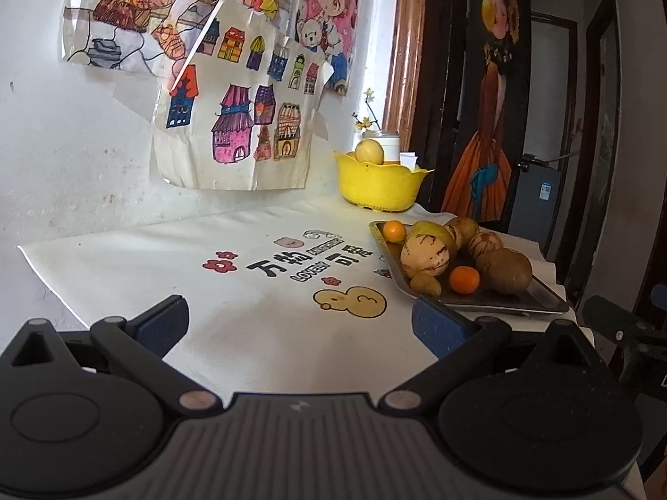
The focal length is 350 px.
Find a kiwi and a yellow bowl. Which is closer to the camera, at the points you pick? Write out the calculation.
Kiwi: pixel (505, 270), depth ~ 32.2 cm
Yellow bowl: pixel (368, 185), depth ~ 66.9 cm
Compare the depths: 32.2 < 66.9
Closer to the camera: kiwi
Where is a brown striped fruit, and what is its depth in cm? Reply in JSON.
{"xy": [424, 253], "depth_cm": 33.7}
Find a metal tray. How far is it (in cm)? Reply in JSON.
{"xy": [521, 304], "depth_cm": 29.9}
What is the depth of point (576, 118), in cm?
188.8
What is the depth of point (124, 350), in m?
0.073
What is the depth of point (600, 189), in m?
1.710
